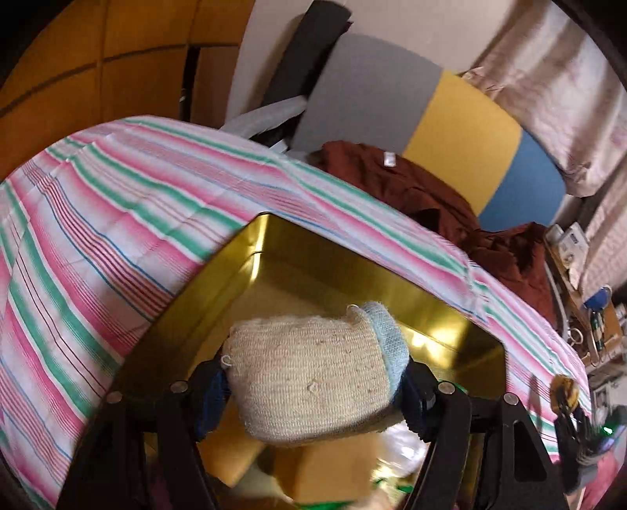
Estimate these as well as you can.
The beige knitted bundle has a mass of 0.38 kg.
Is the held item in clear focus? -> Yes, it looks fairly sharp, with its knit texture visible.
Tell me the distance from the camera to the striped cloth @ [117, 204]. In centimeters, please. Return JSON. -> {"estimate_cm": 20.8}
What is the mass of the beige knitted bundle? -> 0.38 kg
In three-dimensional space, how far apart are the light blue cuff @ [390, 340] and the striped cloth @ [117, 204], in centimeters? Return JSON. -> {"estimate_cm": 30.7}
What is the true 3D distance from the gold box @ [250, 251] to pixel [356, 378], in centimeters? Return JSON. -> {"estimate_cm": 15.5}
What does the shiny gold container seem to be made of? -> Gold-coloured metal
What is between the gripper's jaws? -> A beige knitted bundle with a light blue band on its right side.
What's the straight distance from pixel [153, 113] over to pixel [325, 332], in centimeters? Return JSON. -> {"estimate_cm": 96.7}
